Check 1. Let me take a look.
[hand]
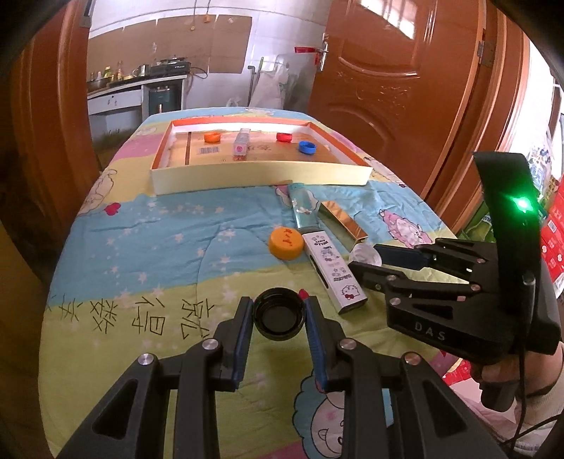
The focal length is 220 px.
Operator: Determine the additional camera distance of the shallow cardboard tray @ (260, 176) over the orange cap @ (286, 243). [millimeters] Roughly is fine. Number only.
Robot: 66
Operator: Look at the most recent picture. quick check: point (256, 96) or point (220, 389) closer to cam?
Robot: point (220, 389)
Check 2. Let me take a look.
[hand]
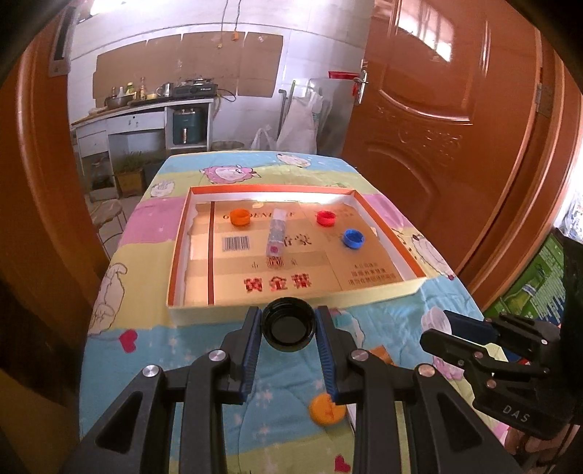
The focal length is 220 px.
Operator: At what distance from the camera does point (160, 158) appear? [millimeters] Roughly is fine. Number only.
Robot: 1520
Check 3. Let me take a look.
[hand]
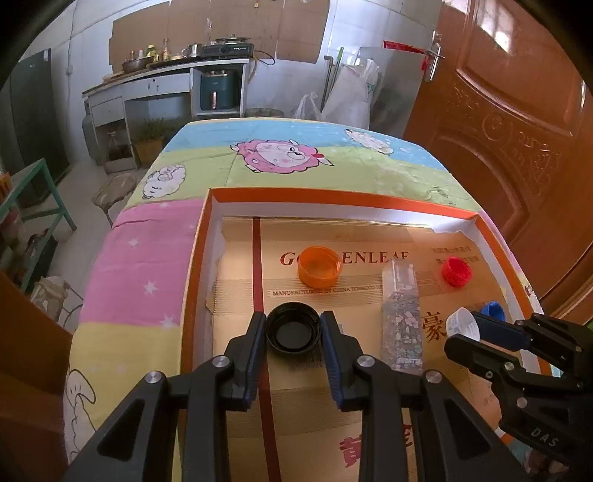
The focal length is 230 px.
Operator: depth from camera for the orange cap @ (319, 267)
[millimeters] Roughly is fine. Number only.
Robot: 159
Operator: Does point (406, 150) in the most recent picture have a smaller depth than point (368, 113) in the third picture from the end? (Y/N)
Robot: Y.
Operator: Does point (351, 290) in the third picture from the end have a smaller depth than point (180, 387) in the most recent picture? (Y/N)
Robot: N.
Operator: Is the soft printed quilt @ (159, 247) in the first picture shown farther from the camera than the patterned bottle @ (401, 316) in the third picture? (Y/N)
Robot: Y.
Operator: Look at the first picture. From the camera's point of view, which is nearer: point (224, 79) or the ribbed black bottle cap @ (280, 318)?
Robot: ribbed black bottle cap @ (280, 318)
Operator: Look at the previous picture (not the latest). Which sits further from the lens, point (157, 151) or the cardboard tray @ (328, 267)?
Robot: point (157, 151)
